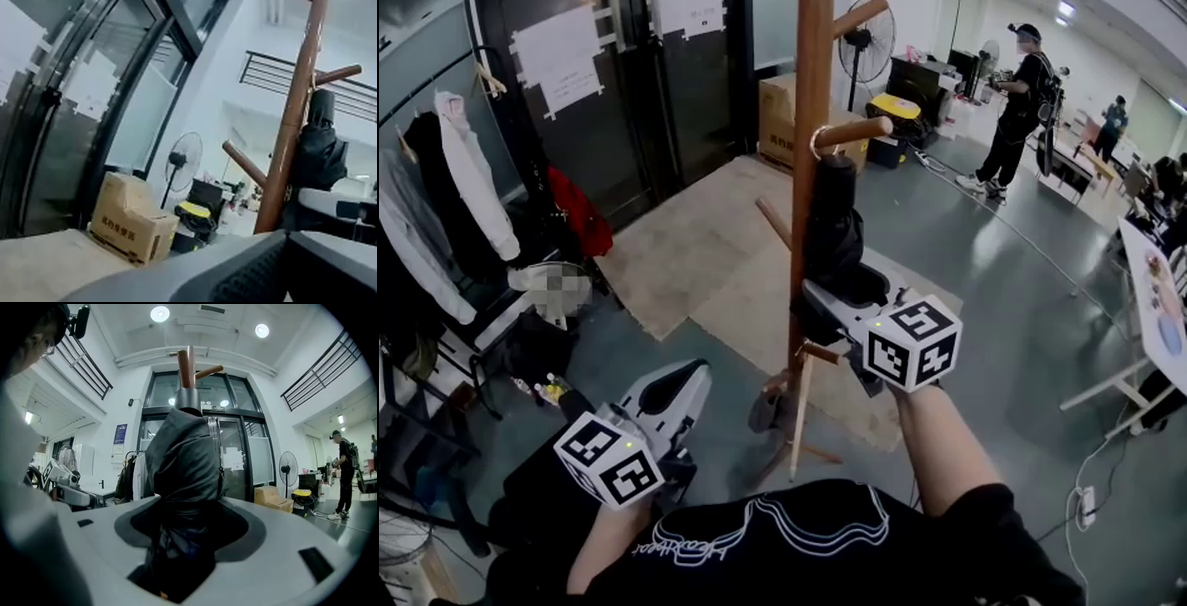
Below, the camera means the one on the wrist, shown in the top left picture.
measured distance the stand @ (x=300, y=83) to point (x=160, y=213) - 2.1 m
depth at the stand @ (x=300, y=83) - 0.3 m
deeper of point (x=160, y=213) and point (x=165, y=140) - Point (x=165, y=140)
